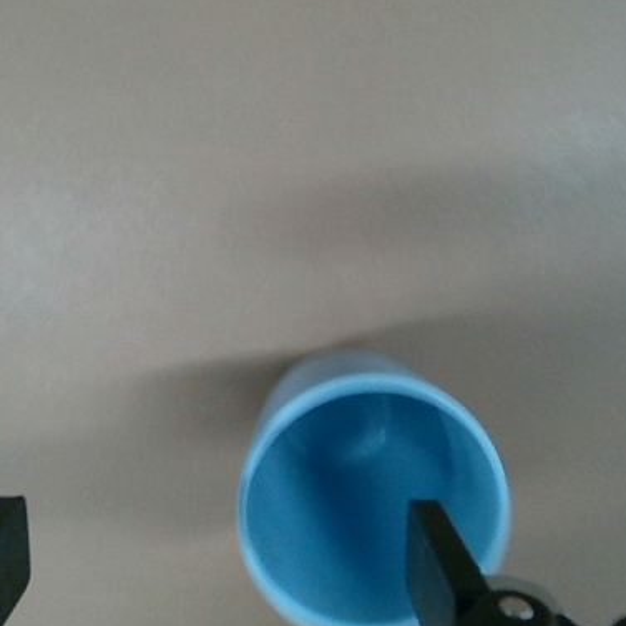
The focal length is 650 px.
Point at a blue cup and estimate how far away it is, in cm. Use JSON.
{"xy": [357, 437], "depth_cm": 27.3}
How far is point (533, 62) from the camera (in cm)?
26.5
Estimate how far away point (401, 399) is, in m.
0.268
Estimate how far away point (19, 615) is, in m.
0.282
